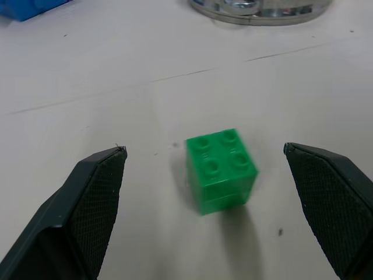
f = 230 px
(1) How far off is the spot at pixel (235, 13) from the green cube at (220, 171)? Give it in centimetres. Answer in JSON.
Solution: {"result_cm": 24.5}
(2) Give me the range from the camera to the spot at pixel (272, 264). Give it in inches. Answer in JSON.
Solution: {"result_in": 4.6}
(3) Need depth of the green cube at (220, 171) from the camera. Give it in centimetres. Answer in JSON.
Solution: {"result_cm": 11.8}
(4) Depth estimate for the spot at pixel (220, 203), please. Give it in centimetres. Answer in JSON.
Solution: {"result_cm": 13.2}
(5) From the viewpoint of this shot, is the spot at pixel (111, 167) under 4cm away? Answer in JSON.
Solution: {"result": false}
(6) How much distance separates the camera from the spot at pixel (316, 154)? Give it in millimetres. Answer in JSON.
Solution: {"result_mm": 80}
